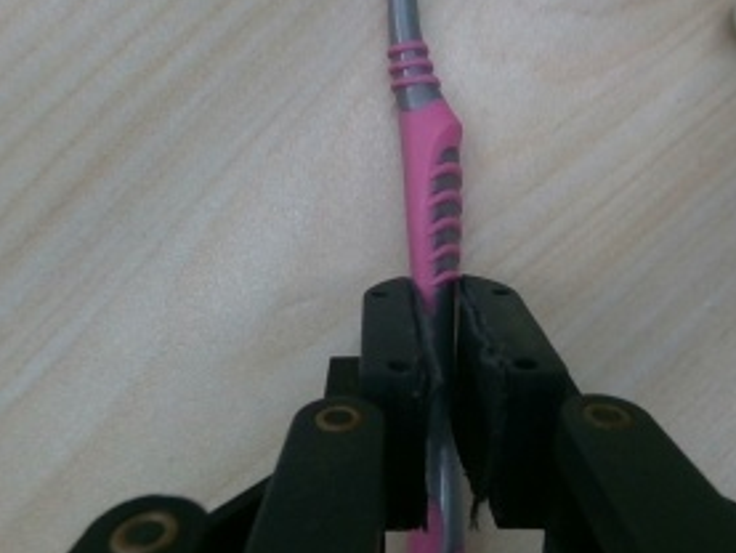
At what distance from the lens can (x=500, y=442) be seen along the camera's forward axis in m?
0.07

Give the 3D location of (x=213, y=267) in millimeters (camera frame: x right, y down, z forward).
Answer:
(-31, -2, 118)

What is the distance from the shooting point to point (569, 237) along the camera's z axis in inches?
4.43

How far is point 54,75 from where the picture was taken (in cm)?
12.3

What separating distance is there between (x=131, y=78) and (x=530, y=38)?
8.2 centimetres

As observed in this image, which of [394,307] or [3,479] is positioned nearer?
[394,307]

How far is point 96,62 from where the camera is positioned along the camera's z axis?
123mm

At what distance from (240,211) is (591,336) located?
7.4 centimetres

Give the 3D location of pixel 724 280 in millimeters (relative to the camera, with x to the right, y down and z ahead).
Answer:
(70, 1, 110)

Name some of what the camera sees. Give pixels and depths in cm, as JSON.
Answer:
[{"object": "toothbrush", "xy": [431, 206], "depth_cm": 10.7}]

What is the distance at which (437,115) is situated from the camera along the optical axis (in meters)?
0.11

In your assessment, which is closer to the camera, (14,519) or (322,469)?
(322,469)

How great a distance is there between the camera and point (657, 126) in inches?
4.42

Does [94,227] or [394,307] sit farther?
[94,227]

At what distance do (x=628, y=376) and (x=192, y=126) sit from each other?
101 millimetres

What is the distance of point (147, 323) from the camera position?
119 millimetres

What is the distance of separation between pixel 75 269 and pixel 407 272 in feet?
0.23

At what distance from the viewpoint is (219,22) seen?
121 mm
